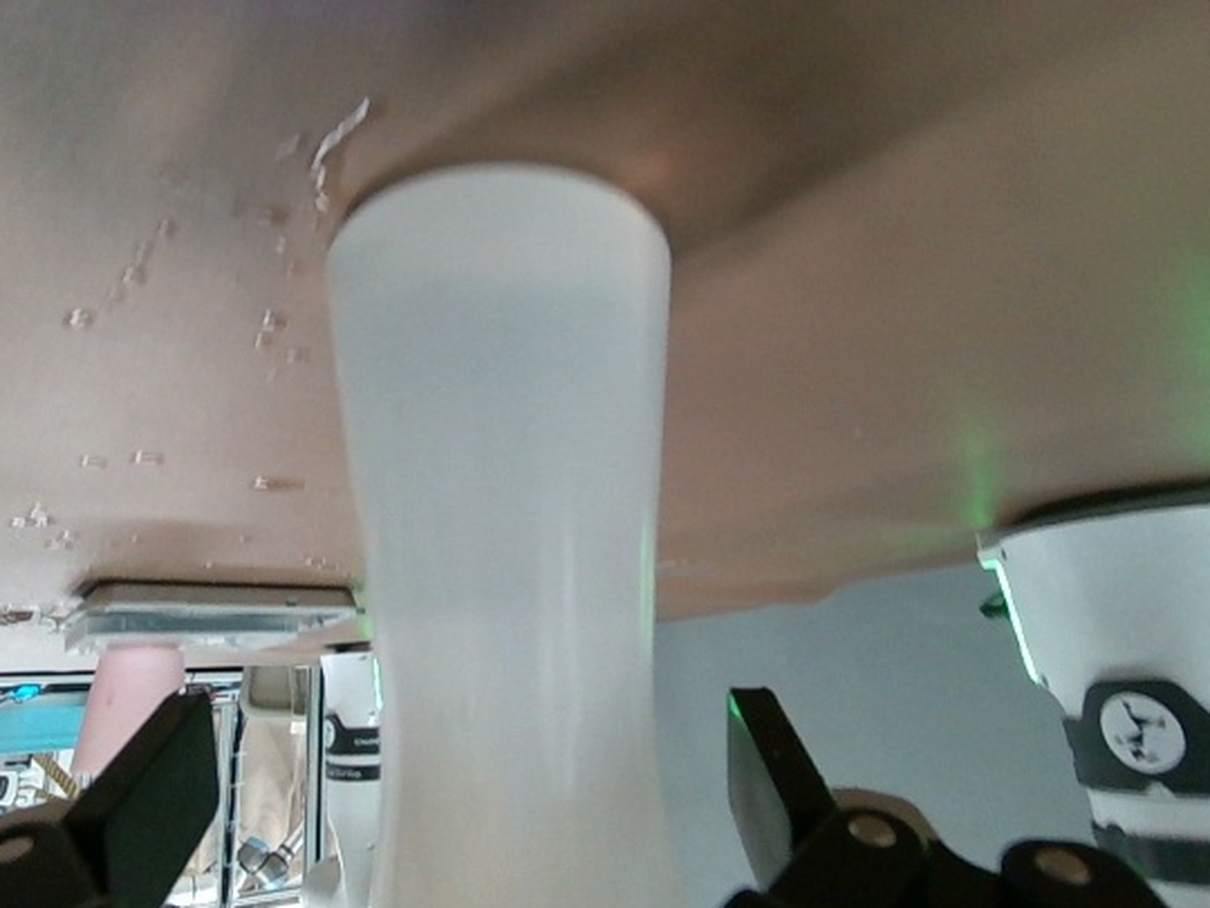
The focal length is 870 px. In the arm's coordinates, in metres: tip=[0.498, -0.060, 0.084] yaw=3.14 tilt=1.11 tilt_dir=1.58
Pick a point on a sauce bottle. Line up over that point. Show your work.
Sauce bottle: pixel (503, 559)
Spot straight below the gripper: (471, 268)
Error right in the picture ≈ 0.007 m
Error up in the picture ≈ 0.023 m, after correcting for the viewing angle (in raw pixels, the point is below the landing spot)
Picture right, in the arm's axes = (cos(yaw), sin(yaw)) = (cos(3.14), sin(3.14)) = (-1.000, 0.002)
Picture up, in the arm's axes = (-sin(yaw), cos(yaw)) = (-0.002, -1.000)
Move = error right × picture right + error up × picture up = 0.007 × (-1.000, 0.002) + 0.023 × (-0.002, -1.000) = (-0.007, -0.023) m
Goal = tip + move = (0.498, -0.060) + (-0.007, -0.023) = (0.491, -0.083) m
Distance to move = √((-0.007)² + (-0.023)²) = 0.024 m
Lined up already (within 0.02 m)? 0.024 ≥ 0.02, so no
